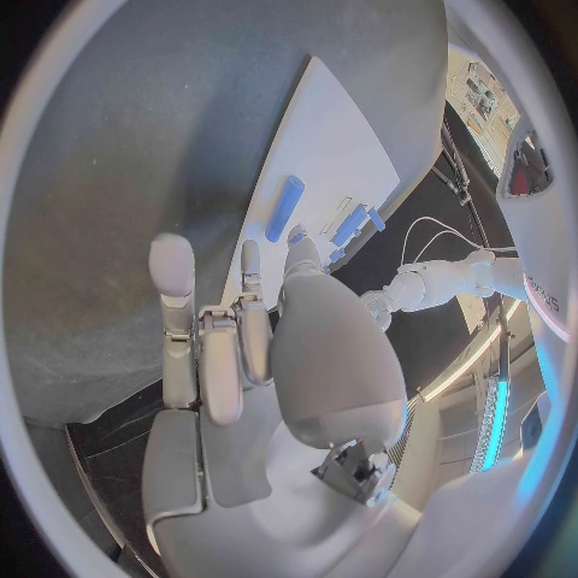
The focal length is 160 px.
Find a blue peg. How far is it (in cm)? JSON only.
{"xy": [284, 208], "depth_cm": 11.7}
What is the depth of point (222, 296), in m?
0.203
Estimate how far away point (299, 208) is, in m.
0.151
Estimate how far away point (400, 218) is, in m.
0.636
